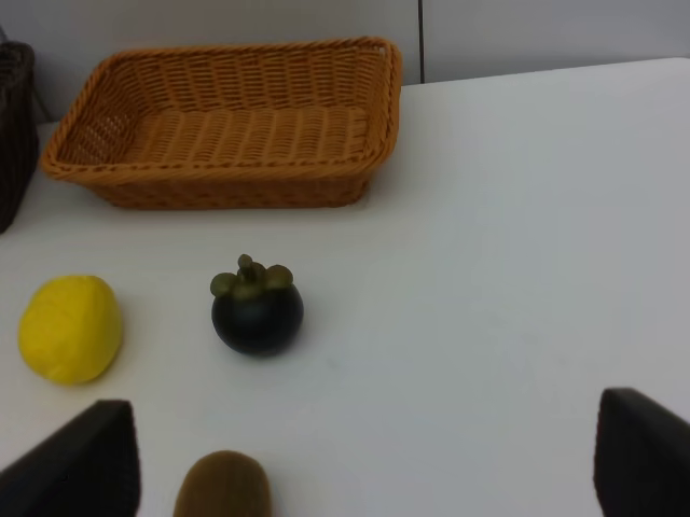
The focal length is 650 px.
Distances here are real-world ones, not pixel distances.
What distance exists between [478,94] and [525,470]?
391 mm

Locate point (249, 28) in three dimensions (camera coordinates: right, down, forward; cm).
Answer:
(-9.3, -23.5, 65.5)

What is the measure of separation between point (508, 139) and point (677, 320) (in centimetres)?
22.7

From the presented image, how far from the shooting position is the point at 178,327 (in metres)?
0.486

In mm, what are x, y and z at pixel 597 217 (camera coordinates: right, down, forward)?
(201, -36, 515)

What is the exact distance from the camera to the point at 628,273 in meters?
0.473

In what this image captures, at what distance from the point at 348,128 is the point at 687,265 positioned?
31.8cm

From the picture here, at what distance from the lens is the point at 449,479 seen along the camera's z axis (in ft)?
1.260

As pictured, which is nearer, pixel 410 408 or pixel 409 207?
pixel 410 408

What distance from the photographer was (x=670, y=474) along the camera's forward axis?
0.308ft

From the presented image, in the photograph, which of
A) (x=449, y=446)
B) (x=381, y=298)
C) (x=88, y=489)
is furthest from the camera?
(x=381, y=298)

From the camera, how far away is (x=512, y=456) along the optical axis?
0.390 metres

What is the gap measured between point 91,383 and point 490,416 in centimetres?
27.4

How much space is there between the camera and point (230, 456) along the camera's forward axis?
374mm

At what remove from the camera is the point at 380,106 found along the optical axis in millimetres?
561

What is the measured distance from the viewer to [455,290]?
1.576 ft

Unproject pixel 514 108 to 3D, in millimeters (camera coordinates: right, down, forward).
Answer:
(164, -148, 623)

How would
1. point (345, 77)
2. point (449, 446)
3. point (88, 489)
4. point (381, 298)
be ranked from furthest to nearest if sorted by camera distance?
1. point (345, 77)
2. point (381, 298)
3. point (449, 446)
4. point (88, 489)

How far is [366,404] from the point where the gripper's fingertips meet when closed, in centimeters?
31.1

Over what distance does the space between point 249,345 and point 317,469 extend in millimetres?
90

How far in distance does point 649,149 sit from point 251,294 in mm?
370

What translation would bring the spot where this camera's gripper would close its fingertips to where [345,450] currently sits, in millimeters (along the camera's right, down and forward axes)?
(-3, 86, 285)

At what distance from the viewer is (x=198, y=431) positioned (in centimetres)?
42.6

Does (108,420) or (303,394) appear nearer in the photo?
(108,420)

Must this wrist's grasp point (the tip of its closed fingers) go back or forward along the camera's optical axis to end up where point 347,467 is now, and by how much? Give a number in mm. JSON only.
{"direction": "forward", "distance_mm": 277}

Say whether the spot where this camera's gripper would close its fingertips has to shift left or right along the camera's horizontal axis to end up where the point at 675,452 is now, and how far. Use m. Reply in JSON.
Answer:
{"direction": "right", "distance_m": 0.042}
